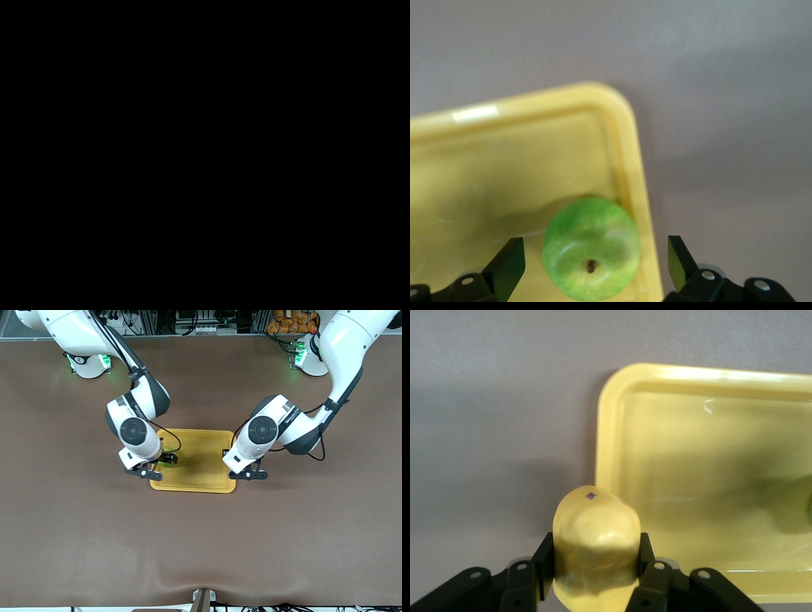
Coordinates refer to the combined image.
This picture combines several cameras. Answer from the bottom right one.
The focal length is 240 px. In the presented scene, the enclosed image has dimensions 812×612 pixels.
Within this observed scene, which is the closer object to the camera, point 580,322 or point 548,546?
point 548,546

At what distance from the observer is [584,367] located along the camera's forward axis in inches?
8.60

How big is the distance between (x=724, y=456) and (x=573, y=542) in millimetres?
189

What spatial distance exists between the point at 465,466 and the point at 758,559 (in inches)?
13.73

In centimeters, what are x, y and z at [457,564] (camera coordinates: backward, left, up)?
(-28.5, 18.4, -11.9)

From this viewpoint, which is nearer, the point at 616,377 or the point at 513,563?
the point at 513,563

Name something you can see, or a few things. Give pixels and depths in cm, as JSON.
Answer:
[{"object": "yellow potato", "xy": [597, 546], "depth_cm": 13.1}]

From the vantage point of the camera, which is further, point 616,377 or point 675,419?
point 675,419

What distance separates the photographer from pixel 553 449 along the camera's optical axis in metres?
0.243

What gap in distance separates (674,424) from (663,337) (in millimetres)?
79

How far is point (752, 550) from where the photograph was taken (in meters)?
0.289

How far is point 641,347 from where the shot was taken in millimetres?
215

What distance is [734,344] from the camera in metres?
0.219

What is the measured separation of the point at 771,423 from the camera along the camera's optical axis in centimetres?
24.3

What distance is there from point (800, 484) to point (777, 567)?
111 mm

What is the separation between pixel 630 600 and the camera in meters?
0.085

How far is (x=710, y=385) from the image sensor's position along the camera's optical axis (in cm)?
21.6

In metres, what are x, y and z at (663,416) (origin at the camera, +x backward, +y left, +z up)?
(-0.236, -0.049, 0.046)
